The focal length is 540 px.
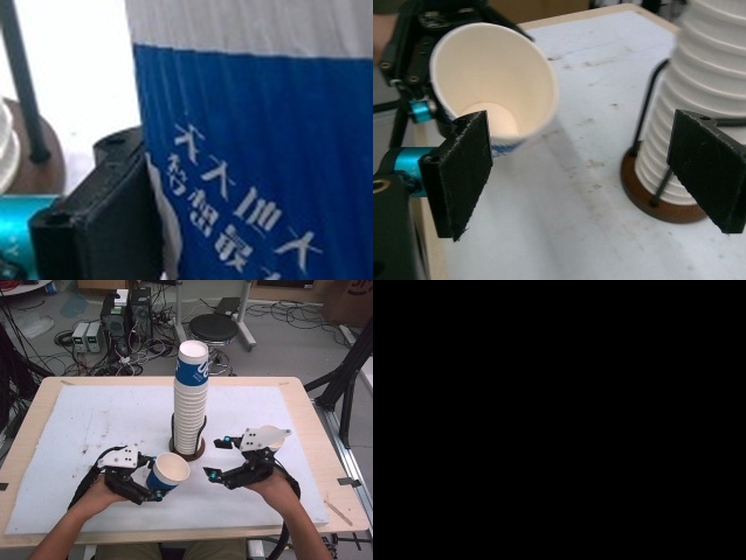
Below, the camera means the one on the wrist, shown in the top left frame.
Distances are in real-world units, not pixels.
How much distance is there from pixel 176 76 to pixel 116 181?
0.019 meters

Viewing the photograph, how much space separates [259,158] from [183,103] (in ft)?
0.041

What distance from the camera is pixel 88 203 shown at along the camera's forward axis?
0.247ft

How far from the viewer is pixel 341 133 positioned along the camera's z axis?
59 millimetres

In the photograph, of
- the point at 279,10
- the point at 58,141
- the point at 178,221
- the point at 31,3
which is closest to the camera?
the point at 279,10

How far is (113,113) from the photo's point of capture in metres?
0.279

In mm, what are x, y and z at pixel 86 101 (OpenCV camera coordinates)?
(-48, -19, 286)

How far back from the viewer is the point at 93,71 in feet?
1.004

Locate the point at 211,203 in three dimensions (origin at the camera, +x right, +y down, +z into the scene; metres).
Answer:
(0.003, 0.008, 0.071)

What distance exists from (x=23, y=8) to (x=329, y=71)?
32.7 centimetres

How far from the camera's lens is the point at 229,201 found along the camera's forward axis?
0.227 feet

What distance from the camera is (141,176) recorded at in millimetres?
85

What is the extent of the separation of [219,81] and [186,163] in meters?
0.013

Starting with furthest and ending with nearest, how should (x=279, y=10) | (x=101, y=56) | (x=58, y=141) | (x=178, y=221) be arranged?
(x=101, y=56) → (x=58, y=141) → (x=178, y=221) → (x=279, y=10)

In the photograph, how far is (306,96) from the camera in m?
0.059

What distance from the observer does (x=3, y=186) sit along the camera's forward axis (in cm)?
22.3

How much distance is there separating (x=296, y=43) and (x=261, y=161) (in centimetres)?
1.5

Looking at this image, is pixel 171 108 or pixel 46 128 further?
pixel 46 128

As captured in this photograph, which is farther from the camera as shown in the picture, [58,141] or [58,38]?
[58,38]

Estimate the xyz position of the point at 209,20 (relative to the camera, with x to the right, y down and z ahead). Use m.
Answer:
(0.003, -0.014, 0.063)

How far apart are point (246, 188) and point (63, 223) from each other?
0.024 m

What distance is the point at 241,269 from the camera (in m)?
0.071

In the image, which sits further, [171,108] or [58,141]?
[58,141]
